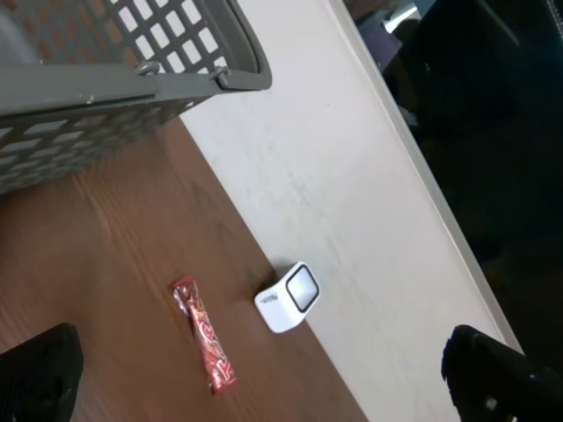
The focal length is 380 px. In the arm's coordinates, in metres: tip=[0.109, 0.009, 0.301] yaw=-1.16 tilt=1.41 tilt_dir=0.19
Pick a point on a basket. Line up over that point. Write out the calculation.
Basket: at (136, 50)
Spot straight below the gripper: left of the image
Offset right in the image ≈ -0.030 m (measured in the arm's xy plane; from this camera angle, the point appears right of the landing spot)
Offset up in the image ≈ 0.398 m
Image right, in the arm's axes = (cos(yaw), sin(yaw)) = (cos(-1.16), sin(-1.16)) = (0.399, -0.917)
Image up, in the arm's axes = (-sin(yaw), cos(yaw)) = (0.917, 0.399)
Move = offset right * image right + offset up * image up = -0.030 * (0.399, -0.917) + 0.398 * (0.917, 0.399) = (0.353, 0.186) m
Target = tip + move = (0.109, 0.009) + (0.353, 0.186) = (0.462, 0.195) m
Length of the move = sqrt(0.353^2 + 0.186^2) = 0.399 m
Lined up before the move (within 0.02 m)? 0.399 >= 0.02, so no
